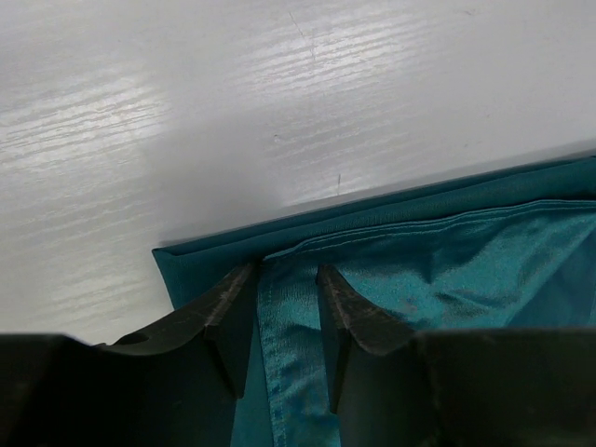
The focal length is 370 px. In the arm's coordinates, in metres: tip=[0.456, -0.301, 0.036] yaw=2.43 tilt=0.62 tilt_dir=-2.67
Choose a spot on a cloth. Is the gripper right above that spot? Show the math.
Cloth: pixel (491, 250)
Going straight down, the gripper lands at: (279, 256)
Offset right in the picture: about 0.113 m
Offset up in the picture: about -0.008 m
Picture right, in the arm's axes = (cos(yaw), sin(yaw)) = (cos(2.43), sin(2.43)) = (-0.757, 0.653)
Picture up, in the arm's axes = (-sin(yaw), cos(yaw)) = (-0.653, -0.757)
Move = offset right * picture right + offset up * picture up = 0.113 * (-0.757, 0.653) + (-0.008) * (-0.653, -0.757) = (-0.080, 0.080) m
Target = tip + move = (0.456, -0.301) + (-0.080, 0.080) = (0.376, -0.221) m
Length of the move = sqrt((-0.080)^2 + 0.080^2) = 0.113 m
Lined up (within 0.02 m)? 0.113 >= 0.02, so no
